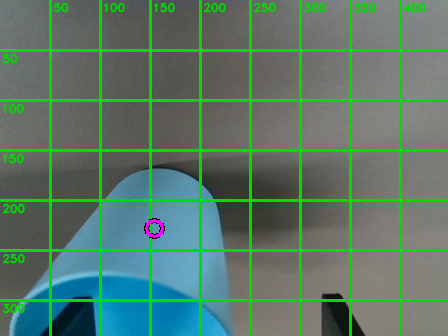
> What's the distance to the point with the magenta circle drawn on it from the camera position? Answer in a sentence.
The camera sees the point with the magenta circle drawn on it at a depth of 14.3 centimetres.
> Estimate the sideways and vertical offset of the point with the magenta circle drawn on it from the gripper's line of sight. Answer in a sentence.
Lining up the fingers on the point with the magenta circle drawn on it means moving them 1.9 centimetres to the left and 3.6 centimetres up.
